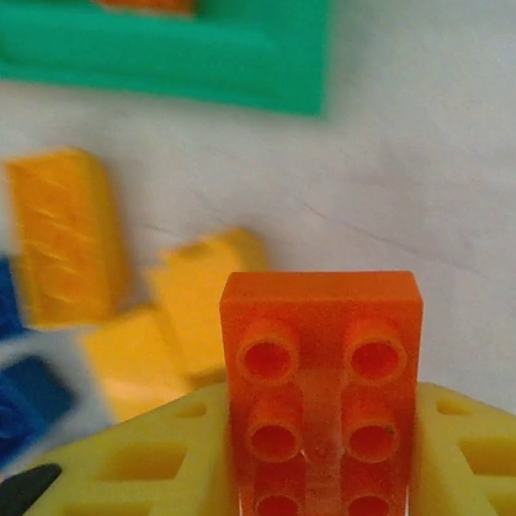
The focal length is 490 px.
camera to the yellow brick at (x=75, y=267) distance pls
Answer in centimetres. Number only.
17.7
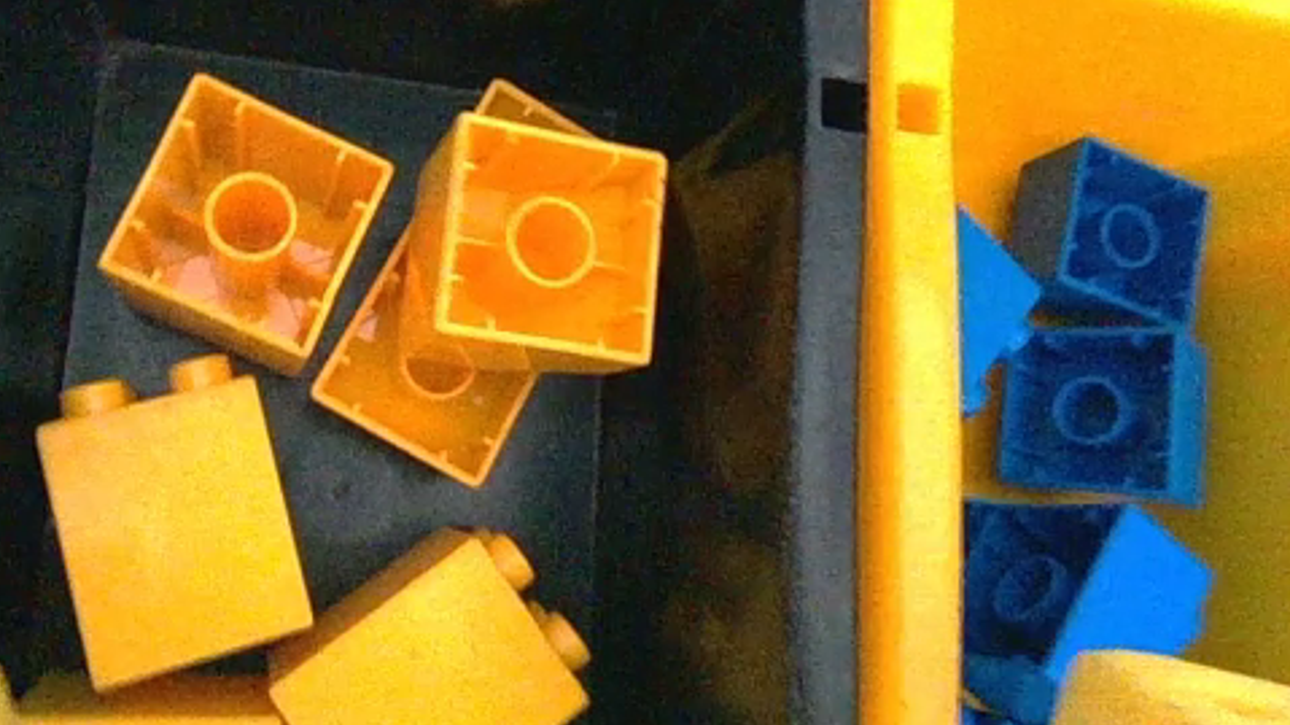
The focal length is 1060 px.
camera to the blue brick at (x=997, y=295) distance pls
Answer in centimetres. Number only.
18.9
